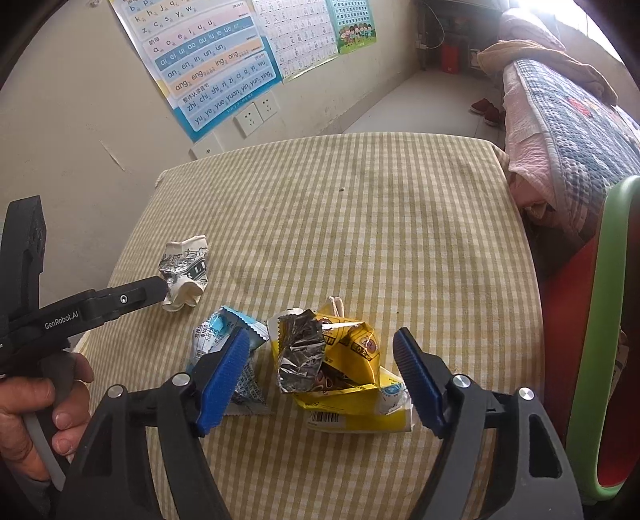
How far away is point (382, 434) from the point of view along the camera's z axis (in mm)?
136

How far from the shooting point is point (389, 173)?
0.796ft

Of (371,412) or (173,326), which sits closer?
(371,412)

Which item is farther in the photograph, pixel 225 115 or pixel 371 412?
pixel 225 115

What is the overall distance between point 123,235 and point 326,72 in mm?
975

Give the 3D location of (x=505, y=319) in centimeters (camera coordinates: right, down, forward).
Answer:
(14.3, 3.8, 14.7)

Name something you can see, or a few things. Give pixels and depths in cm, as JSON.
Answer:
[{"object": "checked-cloth desk", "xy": [400, 223], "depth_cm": 21.1}, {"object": "yellow foil-lined snack wrapper", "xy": [332, 360], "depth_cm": 11.2}]

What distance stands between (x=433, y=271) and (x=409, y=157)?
5.84 inches

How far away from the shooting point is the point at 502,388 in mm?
125

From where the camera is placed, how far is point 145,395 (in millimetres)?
63

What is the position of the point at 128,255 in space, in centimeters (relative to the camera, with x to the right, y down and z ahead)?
(-30.2, -2.2, 30.0)

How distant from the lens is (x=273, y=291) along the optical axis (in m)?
0.21

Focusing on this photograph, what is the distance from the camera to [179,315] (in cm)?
22.1

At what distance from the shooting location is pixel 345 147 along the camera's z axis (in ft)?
0.93

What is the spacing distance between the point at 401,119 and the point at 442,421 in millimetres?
1350

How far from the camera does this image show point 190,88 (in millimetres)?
456

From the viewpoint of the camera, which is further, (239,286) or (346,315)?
(239,286)

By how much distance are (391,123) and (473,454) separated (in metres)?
1.31
